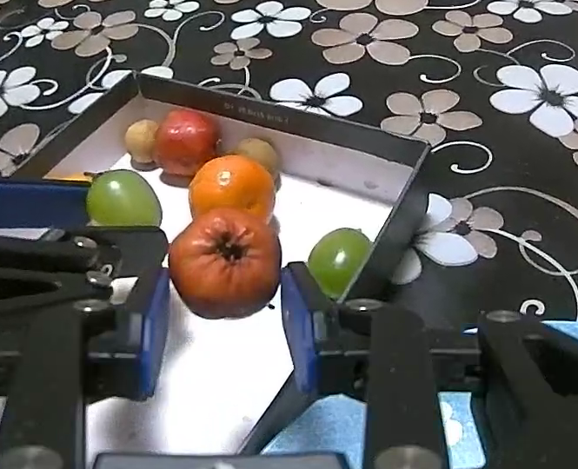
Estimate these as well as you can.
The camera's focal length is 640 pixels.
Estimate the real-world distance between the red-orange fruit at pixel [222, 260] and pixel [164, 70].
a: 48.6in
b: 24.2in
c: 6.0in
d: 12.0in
d
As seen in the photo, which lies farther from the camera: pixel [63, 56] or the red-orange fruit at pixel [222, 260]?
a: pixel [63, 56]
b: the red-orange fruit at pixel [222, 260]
a
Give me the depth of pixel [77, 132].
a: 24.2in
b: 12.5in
b
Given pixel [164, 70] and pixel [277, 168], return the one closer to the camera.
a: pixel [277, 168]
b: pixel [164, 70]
a
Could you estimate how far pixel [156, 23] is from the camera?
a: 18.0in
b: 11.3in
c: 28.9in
a
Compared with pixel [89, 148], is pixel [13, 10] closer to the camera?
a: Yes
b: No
b
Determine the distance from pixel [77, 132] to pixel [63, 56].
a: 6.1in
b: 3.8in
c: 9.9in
a
